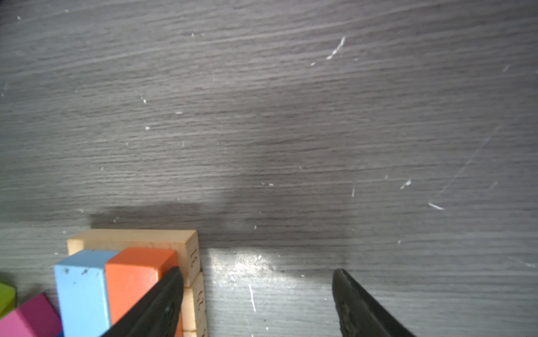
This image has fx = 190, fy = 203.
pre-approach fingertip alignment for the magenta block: Left: 0.15 m and down: 0.05 m.
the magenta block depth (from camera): 0.13 m.
